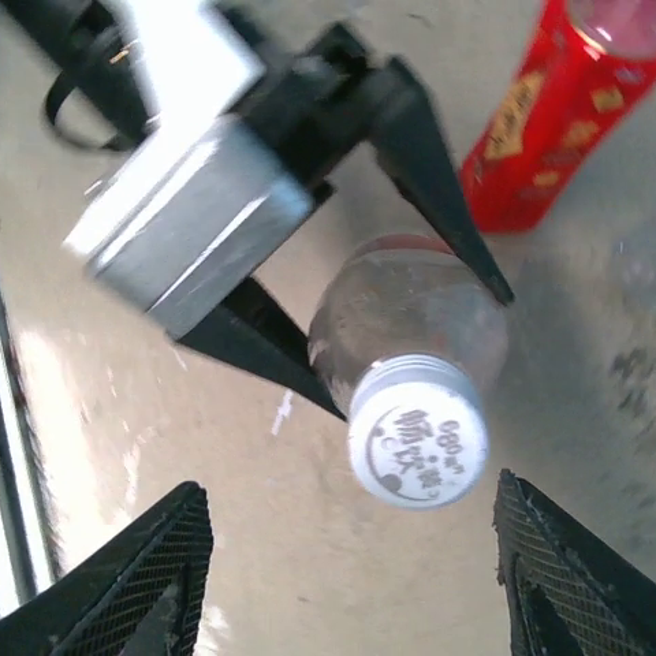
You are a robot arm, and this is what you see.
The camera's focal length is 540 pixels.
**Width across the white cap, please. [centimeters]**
2.9 centimeters

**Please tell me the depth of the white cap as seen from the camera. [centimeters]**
10.9 centimeters

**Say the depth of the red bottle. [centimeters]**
23.8 centimeters

